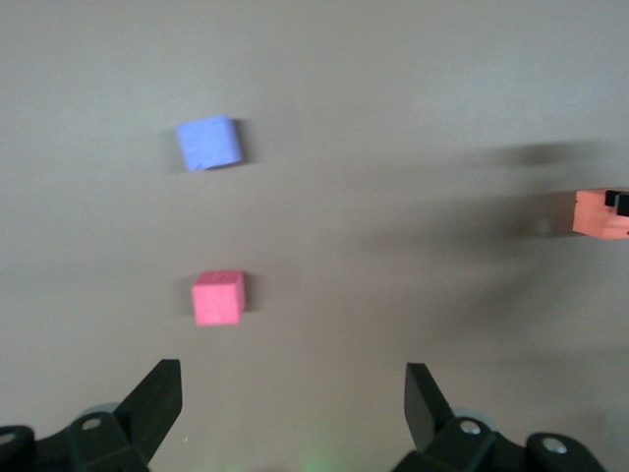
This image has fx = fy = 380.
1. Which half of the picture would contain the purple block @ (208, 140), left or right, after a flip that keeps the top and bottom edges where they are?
Right
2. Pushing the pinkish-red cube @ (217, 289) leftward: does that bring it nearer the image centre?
No
